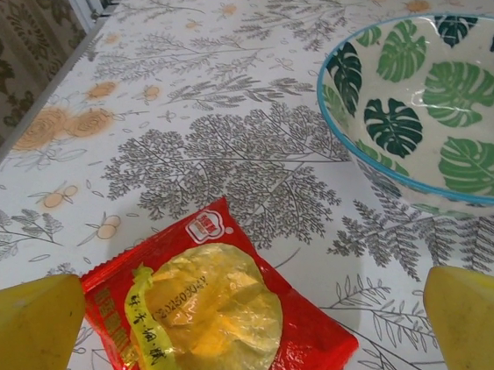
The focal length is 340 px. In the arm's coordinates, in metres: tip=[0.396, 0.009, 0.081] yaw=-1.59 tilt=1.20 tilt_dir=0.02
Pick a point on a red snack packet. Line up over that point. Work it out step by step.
Red snack packet: pixel (218, 303)
Spot straight below the gripper: (267, 337)
Gap right in the picture ~ -0.019 m
Gap up in the picture ~ 0.013 m
Picture right, in the arm's axes = (cos(yaw), sin(yaw)) = (cos(-1.59), sin(-1.59)) = (-0.019, -1.000)
Picture up, in the arm's axes = (-sin(yaw), cos(yaw)) = (1.000, -0.019)
Move = gap right * picture right + gap up * picture up = -0.019 * (-0.019, -1.000) + 0.013 * (1.000, -0.019) = (0.013, 0.019) m
Target = tip + move = (0.396, 0.009) + (0.013, 0.019) = (0.409, 0.028) m
Distance to move = sqrt(0.013**2 + 0.019**2) = 0.023 m
Lined up to begin with (within 0.02 m)? 0.023 >= 0.02, so no
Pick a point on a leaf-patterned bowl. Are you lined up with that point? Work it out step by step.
Leaf-patterned bowl: pixel (436, 110)
Spot straight below the gripper: (267, 337)
Gap right in the picture ~ 0.104 m
Gap up in the picture ~ 0.116 m
Picture right, in the arm's axes = (cos(yaw), sin(yaw)) = (cos(-1.59), sin(-1.59)) = (-0.019, -1.000)
Picture up, in the arm's axes = (-sin(yaw), cos(yaw)) = (1.000, -0.019)
Move = gap right * picture right + gap up * picture up = 0.104 * (-0.019, -1.000) + 0.116 * (1.000, -0.019) = (0.114, -0.106) m
Target = tip + move = (0.396, 0.009) + (0.114, -0.106) = (0.510, -0.097) m
Distance to move = sqrt(0.114**2 + (-0.106)**2) = 0.156 m
Lined up (within 0.02 m)? 0.156 >= 0.02, so no
